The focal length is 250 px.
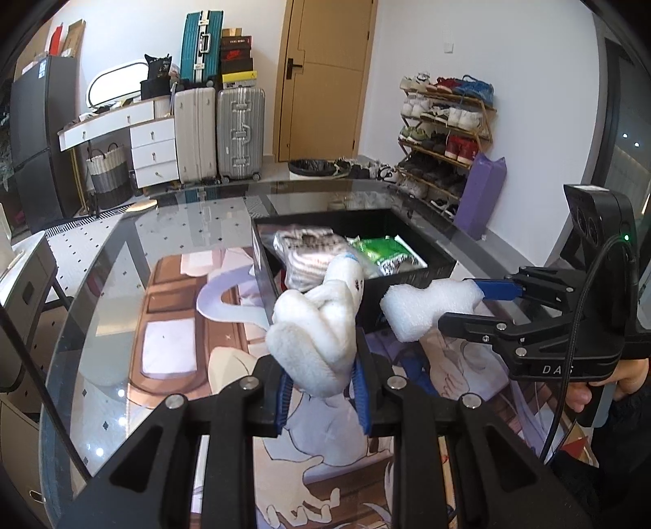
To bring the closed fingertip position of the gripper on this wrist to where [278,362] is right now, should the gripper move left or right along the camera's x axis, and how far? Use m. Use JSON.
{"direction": "left", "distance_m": 0.018}

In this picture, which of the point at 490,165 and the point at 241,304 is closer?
the point at 241,304

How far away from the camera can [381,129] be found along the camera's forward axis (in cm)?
211.5

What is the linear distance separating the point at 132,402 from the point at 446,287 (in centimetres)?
27.5

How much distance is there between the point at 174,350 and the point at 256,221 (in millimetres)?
149

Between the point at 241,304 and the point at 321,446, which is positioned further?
the point at 241,304

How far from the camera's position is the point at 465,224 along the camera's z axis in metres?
1.33

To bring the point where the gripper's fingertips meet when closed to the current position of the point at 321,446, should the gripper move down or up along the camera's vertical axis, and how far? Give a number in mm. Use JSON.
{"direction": "down", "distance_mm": 90}

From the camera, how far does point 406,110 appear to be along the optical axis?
4.679 feet

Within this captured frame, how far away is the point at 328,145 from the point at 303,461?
2.65m

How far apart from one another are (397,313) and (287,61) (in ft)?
7.92

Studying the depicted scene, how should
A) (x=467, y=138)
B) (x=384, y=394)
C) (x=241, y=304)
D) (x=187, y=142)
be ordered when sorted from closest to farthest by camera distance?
1. (x=384, y=394)
2. (x=241, y=304)
3. (x=467, y=138)
4. (x=187, y=142)

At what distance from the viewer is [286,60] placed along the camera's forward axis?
1.61 meters

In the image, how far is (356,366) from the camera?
9.3cm

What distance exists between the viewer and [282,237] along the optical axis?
21.2 cm

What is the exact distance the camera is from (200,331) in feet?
0.70

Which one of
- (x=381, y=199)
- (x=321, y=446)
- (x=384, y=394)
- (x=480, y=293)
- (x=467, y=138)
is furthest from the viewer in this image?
(x=467, y=138)

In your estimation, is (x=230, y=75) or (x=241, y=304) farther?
(x=230, y=75)

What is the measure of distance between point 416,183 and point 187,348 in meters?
1.89

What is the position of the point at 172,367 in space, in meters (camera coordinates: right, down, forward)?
(-0.132, 0.084, 0.176)

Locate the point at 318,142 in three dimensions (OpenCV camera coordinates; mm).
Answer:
(-57, -1294, 2301)

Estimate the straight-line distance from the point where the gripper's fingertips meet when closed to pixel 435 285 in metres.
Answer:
0.10

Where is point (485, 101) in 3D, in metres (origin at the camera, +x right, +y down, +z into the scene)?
(0.933, -0.980, 0.969)

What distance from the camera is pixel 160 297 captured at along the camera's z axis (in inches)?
9.26

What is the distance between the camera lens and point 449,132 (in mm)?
1311

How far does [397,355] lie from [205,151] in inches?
71.54

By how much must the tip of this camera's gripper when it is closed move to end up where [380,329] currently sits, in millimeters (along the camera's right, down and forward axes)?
(55, 23, 107)
